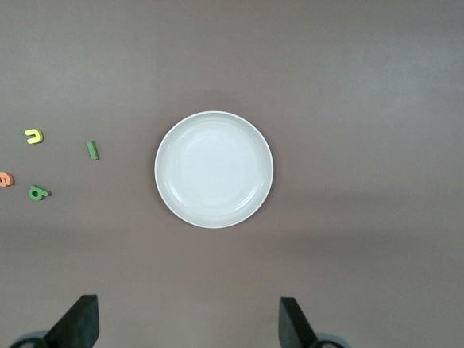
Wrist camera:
Q1. Quick one: in the hand's frame, is the beige plate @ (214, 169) up or down from the tool line, and how far, in millimeters? Return JSON. Count up as positive.
A1. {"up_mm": 55}

Q2. If we only count the gripper's forward direction, how far is the beige plate from the fingertips, in millimeters? Return JSON.
A2. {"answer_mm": 380}

Q3. Should the end effector go left or right so it's aligned with the beige plate? Return JSON.
A3. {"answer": "right"}

